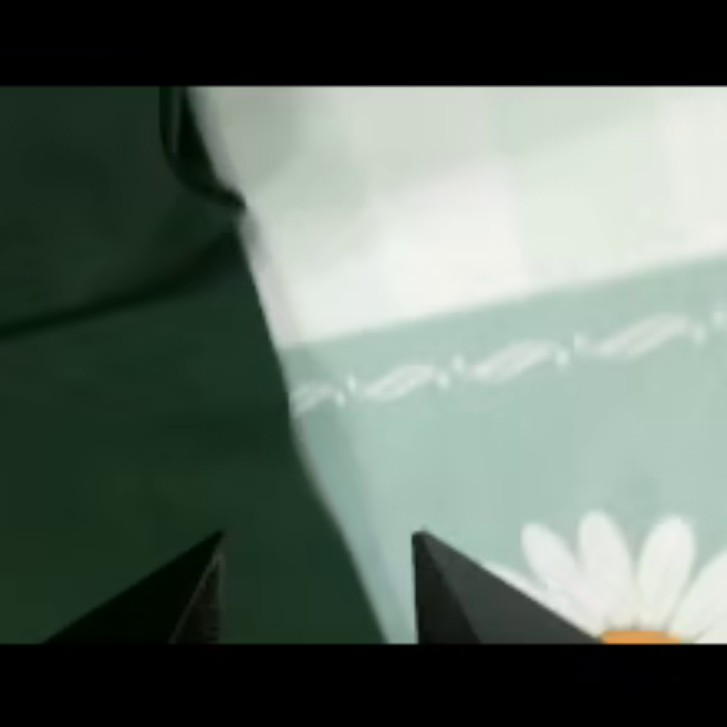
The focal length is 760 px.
(1) Identify whichever of the spot at (486, 582) and the spot at (403, 250) lies farther from the camera.
Solution: spot at (403, 250)
(2) Identify whichever of the spot at (463, 486) and the spot at (678, 187) lies farther from the camera.
Solution: spot at (463, 486)
(3) What's the spatial distance between the spot at (403, 250) and the spot at (463, 486)? Report lengths in metres. Number only.
Solution: 0.082
(4) The spot at (526, 456) — depth? Report lengths in metres. Number only.
Solution: 0.246
(5) What's the depth to the spot at (698, 473)? Report lengths in metres. Number only.
Solution: 0.233
